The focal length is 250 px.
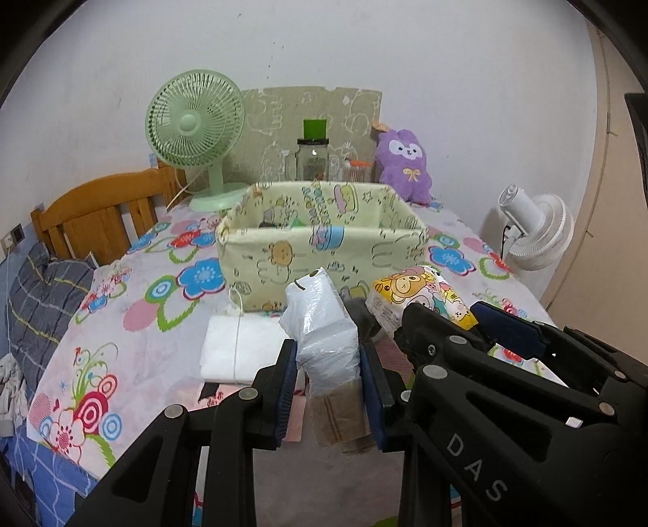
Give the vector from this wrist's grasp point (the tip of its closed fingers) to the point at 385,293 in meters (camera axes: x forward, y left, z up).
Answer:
(0.008, -0.034, 0.029)

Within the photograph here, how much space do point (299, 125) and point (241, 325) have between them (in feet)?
1.902

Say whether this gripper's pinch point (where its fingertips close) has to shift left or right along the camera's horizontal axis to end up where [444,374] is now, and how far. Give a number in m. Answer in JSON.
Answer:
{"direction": "right", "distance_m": 0.032}

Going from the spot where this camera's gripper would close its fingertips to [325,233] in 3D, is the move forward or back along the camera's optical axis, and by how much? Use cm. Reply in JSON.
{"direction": "forward", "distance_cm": 7.2}

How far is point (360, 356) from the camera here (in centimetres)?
11.1

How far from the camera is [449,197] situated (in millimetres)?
709

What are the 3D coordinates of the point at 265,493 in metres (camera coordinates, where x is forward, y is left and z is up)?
(0.122, 0.042, -0.144)

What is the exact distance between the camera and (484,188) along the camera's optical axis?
0.688 m

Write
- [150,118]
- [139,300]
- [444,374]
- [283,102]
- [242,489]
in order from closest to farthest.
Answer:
[242,489], [444,374], [139,300], [150,118], [283,102]

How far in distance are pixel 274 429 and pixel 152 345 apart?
0.754 feet

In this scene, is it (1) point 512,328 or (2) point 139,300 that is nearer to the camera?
(1) point 512,328

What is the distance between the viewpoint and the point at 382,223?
33.7 cm

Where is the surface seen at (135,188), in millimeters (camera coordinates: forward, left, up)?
(565, 594, 295)

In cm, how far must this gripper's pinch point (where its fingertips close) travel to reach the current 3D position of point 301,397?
7.6

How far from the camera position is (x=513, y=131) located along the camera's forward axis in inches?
21.72

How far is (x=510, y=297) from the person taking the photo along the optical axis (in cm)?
28.9

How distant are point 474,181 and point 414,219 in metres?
0.654

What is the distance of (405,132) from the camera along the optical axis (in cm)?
56.4

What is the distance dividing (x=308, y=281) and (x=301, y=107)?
2.036 ft

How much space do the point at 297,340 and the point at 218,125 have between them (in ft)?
1.483

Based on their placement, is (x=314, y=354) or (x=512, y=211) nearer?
(x=314, y=354)

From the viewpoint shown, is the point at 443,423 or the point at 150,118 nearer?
the point at 443,423

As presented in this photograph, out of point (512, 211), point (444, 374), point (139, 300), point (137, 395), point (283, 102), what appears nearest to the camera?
point (444, 374)

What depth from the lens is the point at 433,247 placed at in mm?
389

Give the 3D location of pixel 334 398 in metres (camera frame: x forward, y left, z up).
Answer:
(0.103, -0.003, -0.051)

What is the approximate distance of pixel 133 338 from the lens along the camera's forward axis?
0.218 m

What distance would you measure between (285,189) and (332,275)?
0.529 feet
